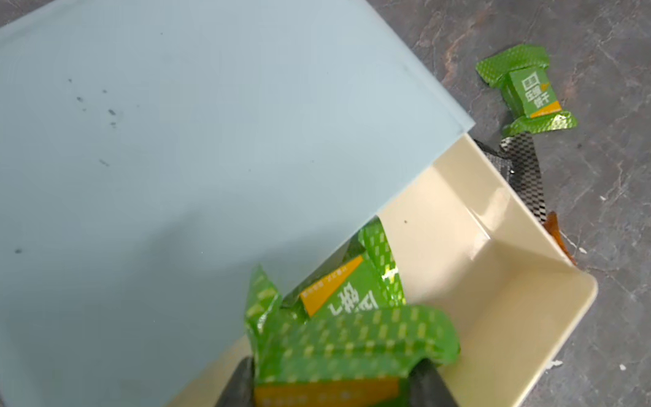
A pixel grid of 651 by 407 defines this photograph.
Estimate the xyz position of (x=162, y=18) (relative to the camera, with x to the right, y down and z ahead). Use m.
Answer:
(-0.061, -0.065, 0.147)

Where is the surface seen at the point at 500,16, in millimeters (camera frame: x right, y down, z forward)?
(166, -166, 368)

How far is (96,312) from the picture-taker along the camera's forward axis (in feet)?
0.413

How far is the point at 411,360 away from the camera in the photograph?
0.090m

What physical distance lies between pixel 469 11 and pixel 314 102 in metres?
0.292

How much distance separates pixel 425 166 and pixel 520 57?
26.4cm

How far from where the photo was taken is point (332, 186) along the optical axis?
0.466 ft

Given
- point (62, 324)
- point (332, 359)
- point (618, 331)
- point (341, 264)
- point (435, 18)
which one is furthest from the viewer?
point (435, 18)

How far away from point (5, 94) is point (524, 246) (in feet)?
0.679

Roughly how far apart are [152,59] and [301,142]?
60mm

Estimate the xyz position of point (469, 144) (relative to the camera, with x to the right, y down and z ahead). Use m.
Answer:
(0.060, -0.024, 0.170)

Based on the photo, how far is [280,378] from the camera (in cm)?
8.7

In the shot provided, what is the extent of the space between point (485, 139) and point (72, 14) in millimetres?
299

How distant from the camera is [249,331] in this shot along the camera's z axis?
0.095m

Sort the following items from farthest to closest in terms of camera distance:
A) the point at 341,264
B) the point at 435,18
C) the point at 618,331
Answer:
1. the point at 435,18
2. the point at 618,331
3. the point at 341,264

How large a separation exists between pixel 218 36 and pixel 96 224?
2.87 inches

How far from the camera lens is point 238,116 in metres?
0.143

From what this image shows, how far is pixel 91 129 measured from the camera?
0.136 metres

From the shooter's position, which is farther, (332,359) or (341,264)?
(341,264)

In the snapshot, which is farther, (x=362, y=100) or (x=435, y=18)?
(x=435, y=18)

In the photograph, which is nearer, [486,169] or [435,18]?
[486,169]

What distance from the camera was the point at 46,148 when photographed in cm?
13.3

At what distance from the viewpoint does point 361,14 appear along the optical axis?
0.516 feet
